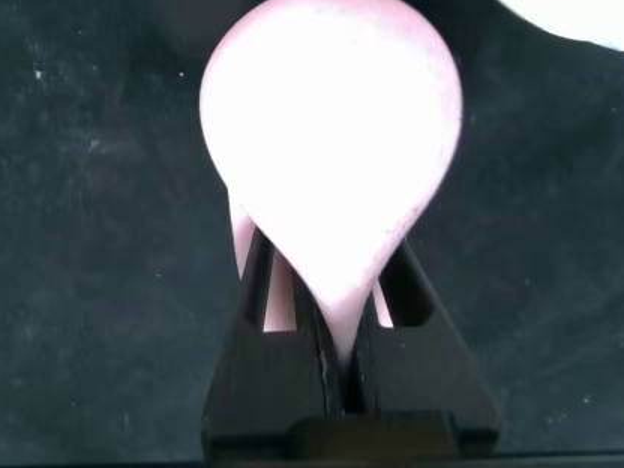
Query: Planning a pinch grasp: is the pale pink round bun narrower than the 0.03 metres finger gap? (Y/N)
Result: N
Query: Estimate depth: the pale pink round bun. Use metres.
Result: About 0.082 metres
